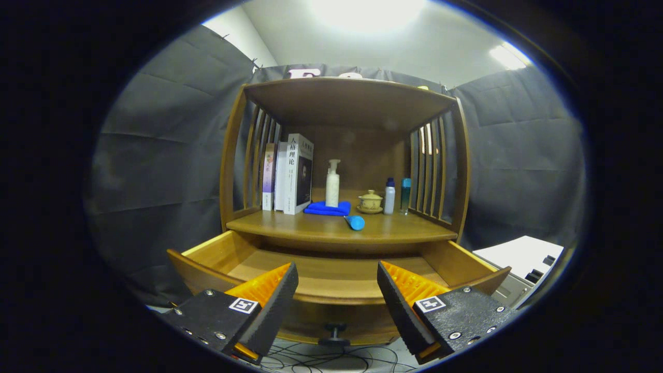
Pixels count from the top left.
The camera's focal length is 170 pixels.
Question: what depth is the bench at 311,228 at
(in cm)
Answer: 35.8

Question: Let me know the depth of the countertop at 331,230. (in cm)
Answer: 35.2

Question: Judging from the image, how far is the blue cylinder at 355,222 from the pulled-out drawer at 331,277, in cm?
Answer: 14.9

